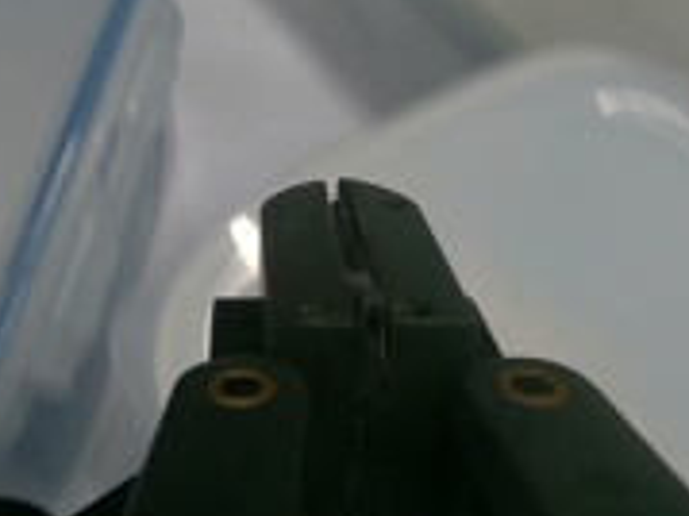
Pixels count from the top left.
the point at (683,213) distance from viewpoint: 8.1 inches
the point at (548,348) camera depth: 7.7 inches
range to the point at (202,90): 9.1 inches
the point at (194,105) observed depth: 9.0 inches
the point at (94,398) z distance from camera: 7.3 inches
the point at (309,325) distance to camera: 3.1 inches
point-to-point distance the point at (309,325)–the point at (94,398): 4.8 inches
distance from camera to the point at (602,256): 8.2 inches
